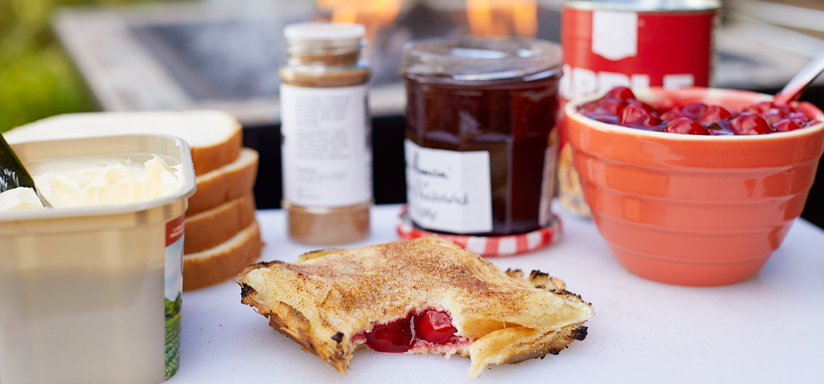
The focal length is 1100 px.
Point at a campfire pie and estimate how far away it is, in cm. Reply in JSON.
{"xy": [413, 303], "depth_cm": 45.4}
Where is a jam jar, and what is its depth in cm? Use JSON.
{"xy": [481, 132], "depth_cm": 53.3}
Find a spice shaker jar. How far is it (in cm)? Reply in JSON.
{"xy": [326, 132], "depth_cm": 54.5}
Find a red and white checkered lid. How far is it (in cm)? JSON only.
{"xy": [489, 242], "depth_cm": 54.7}
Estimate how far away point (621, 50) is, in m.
0.578
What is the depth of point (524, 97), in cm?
53.3
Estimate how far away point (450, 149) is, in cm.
53.8
